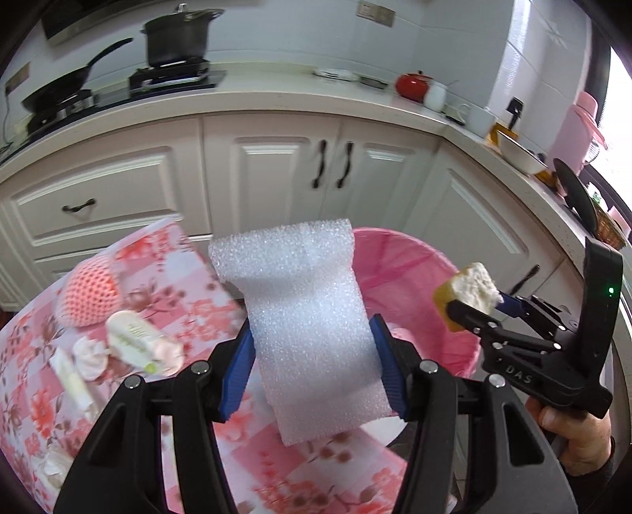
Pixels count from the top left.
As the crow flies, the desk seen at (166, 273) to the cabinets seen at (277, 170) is 0.336m.
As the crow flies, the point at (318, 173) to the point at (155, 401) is 0.555m.
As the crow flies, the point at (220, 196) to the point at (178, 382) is 0.534m.
